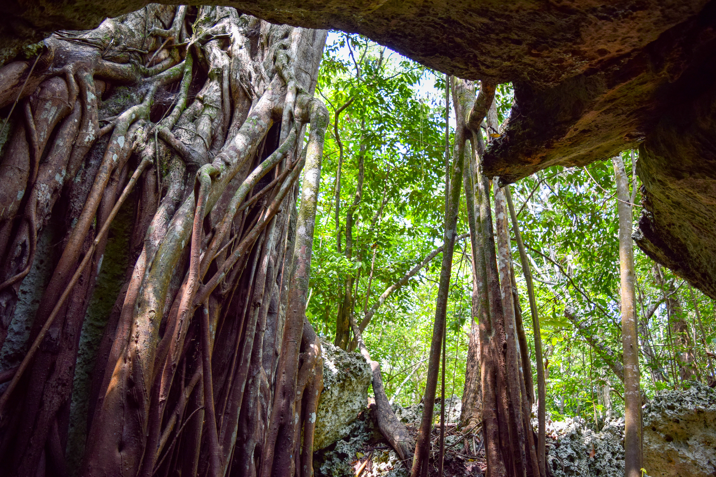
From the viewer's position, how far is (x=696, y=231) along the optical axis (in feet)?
6.40

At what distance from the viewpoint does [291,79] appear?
3.36m

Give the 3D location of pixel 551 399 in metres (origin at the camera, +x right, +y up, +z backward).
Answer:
(4.36, -3.63, -9.30)

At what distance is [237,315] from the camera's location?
2.60 meters

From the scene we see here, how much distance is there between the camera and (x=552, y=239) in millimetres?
5414

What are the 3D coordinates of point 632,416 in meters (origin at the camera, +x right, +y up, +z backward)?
(1.74, -1.13, -2.62)

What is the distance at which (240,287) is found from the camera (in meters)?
2.70

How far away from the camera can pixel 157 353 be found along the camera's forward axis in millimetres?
2024

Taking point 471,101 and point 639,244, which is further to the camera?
point 471,101

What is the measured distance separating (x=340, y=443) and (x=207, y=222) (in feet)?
7.79

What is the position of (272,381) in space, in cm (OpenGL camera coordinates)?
(-58, -97, -280)

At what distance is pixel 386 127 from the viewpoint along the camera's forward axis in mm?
5837

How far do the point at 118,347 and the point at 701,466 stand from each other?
4.34 m

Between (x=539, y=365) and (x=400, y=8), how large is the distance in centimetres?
262

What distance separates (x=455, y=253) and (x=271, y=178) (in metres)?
5.13

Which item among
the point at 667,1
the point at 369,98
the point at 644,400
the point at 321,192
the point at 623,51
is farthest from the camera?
the point at 321,192

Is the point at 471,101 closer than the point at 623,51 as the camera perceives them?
No

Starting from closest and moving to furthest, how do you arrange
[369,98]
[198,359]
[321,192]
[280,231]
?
1. [198,359]
2. [280,231]
3. [369,98]
4. [321,192]

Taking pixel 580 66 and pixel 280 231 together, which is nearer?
pixel 580 66

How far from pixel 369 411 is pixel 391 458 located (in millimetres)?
664

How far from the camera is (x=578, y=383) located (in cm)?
821

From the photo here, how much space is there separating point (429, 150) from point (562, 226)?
6.65 feet

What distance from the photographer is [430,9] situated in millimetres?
1357
